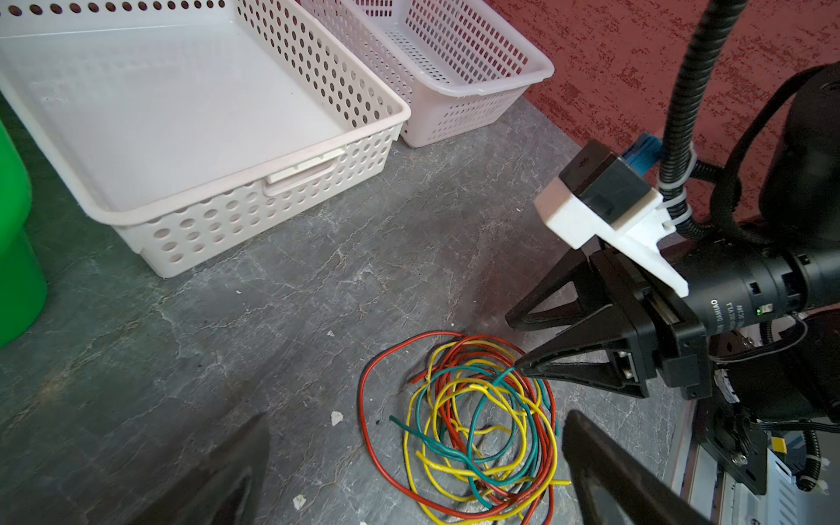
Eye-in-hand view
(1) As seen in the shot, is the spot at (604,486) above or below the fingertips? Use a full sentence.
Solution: In the shot, the spot at (604,486) is below the fingertips.
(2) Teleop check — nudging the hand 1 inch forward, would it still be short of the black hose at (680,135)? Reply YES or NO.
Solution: YES
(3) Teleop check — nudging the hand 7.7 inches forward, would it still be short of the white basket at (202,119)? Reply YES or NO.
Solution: YES
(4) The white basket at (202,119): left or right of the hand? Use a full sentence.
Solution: With the gripper as reference, the white basket at (202,119) sits to the left.
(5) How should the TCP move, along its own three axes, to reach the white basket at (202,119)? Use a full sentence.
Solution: Using the gripper's own axes, the move from the fingertips to the white basket at (202,119) is 8.9 inches to the left, 2.8 inches up and 10.9 inches forward.
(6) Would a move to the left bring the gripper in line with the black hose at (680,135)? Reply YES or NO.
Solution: NO
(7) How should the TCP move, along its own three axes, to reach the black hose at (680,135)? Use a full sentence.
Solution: The hand-frame displacement from the fingertips to the black hose at (680,135) is 4.3 inches to the right, 3.0 inches up and 2.7 inches forward.
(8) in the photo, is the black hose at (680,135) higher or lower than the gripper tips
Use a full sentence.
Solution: The black hose at (680,135) is higher in the photo.
